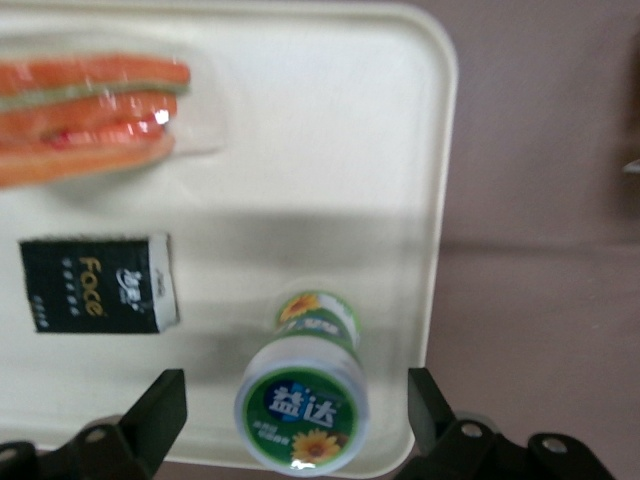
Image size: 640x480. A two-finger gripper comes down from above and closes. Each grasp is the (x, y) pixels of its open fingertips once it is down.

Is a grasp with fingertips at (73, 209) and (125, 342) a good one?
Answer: Yes

